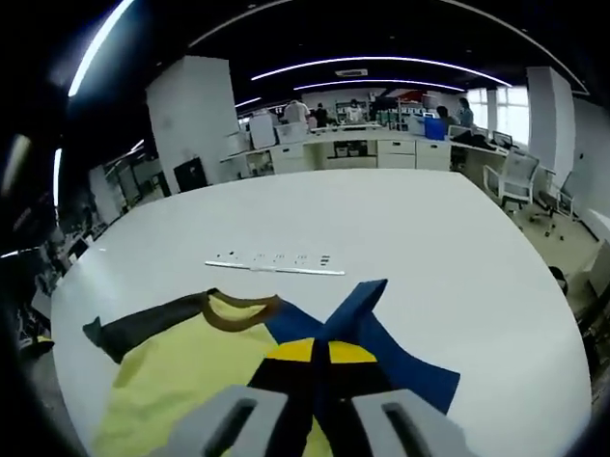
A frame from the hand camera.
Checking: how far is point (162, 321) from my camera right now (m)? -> 0.263 m or so.
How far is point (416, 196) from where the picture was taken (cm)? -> It's roughly 51.5 cm from the lens.
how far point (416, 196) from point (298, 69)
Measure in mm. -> roughly 5671 mm
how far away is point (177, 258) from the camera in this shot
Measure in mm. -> About 443 mm from the camera.
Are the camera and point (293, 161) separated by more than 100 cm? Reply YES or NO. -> YES.
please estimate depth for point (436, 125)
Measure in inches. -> Maybe 65.0 in.
